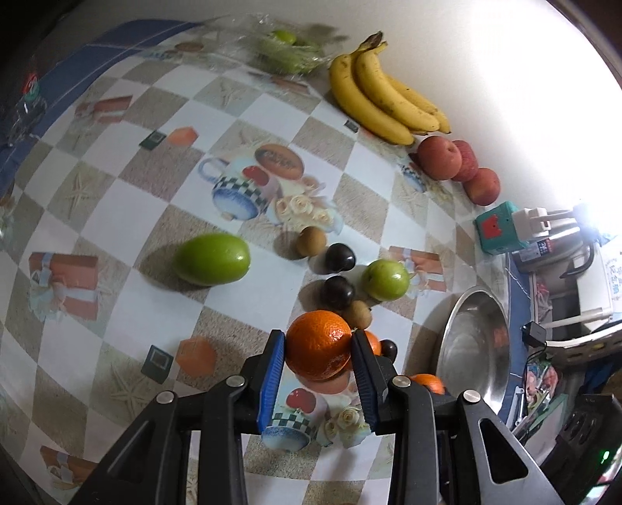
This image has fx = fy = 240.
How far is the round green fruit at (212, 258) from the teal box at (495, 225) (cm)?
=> 43.3 centimetres
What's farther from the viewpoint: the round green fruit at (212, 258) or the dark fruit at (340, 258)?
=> It would be the dark fruit.
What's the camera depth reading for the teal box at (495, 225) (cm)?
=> Depth: 32.7 centimetres.
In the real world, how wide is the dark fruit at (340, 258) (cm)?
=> I'd estimate 2.6 centimetres.
